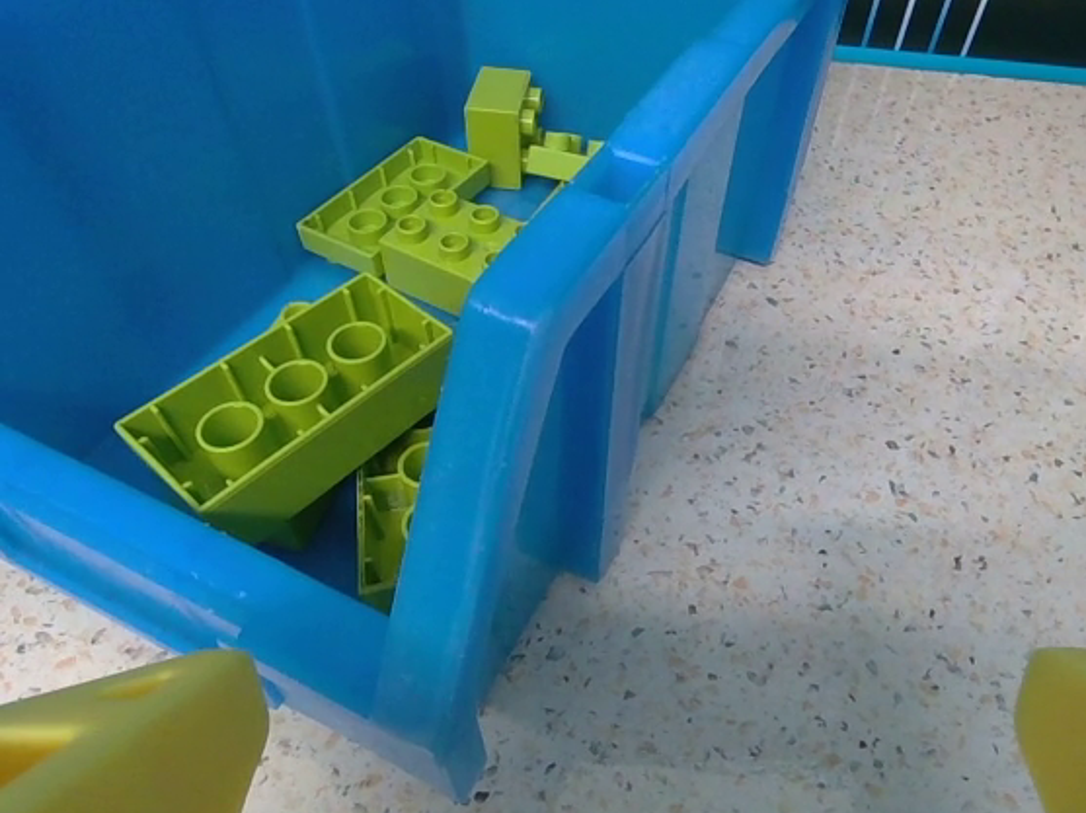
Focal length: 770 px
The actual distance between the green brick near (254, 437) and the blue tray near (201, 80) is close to 4.1 in.
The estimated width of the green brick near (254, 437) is 1.4 in.
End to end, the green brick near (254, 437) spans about 2.5 in.
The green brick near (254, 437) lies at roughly 6.0 in from the camera.
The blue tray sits 7.6 in from the camera.
